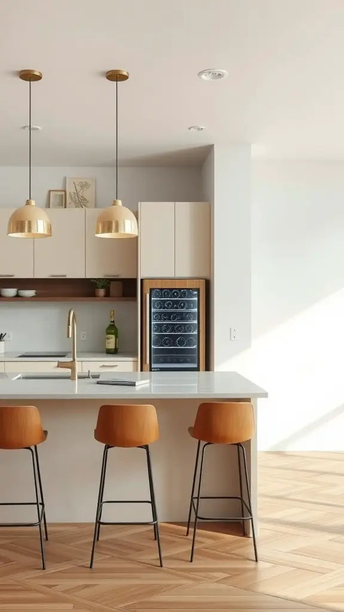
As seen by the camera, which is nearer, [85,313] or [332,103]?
[332,103]

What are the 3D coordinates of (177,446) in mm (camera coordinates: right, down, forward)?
(37, 919, 4121)

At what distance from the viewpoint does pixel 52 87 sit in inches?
167

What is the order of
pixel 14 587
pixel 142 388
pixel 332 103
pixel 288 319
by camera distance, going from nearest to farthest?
pixel 14 587 → pixel 142 388 → pixel 332 103 → pixel 288 319

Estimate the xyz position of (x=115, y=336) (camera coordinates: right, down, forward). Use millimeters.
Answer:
(-559, 305, 6246)

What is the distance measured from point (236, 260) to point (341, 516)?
2.42m

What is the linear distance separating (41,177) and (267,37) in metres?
3.47

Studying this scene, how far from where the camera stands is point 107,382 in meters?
4.01

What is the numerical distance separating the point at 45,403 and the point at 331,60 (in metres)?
2.79

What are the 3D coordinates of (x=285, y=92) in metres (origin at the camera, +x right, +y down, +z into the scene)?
(0.78, -1.48, 4.37)

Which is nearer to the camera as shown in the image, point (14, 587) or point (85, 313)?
point (14, 587)

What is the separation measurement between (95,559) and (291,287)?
3.63 metres

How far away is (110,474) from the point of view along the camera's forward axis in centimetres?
408

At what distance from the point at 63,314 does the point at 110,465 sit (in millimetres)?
2718

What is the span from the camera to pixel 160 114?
482 centimetres

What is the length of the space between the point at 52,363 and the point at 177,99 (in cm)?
266

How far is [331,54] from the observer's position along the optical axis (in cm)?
376

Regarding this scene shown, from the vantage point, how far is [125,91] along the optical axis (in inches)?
170

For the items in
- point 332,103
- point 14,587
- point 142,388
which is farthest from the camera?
point 332,103

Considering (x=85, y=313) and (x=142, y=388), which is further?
(x=85, y=313)

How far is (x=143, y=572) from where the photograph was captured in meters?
3.35

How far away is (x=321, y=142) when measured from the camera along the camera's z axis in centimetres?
562

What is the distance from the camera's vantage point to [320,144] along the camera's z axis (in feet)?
18.7
